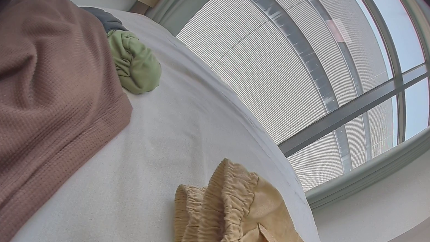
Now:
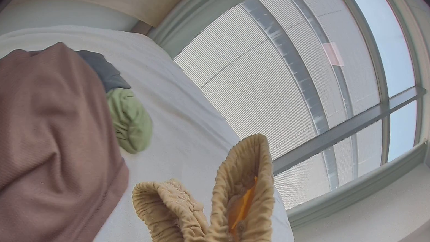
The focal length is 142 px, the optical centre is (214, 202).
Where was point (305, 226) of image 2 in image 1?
[324, 208]
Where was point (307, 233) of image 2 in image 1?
[326, 216]
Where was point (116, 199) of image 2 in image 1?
[109, 132]
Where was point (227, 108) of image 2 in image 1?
[237, 84]
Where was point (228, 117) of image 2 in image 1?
[238, 93]
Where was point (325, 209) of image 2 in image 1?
[344, 190]
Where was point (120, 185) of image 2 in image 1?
[118, 117]
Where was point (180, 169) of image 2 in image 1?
[197, 121]
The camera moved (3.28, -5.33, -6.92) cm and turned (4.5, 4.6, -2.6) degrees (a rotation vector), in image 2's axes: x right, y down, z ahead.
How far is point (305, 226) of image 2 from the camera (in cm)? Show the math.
Same point in image 1: (324, 208)
Lens distortion: too large to triangulate
Estimated depth ≈ 187.3 cm
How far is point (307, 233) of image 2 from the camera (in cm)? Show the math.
Same point in image 1: (326, 216)
Lens distortion: too large to triangulate
Estimated depth ≈ 182.1 cm
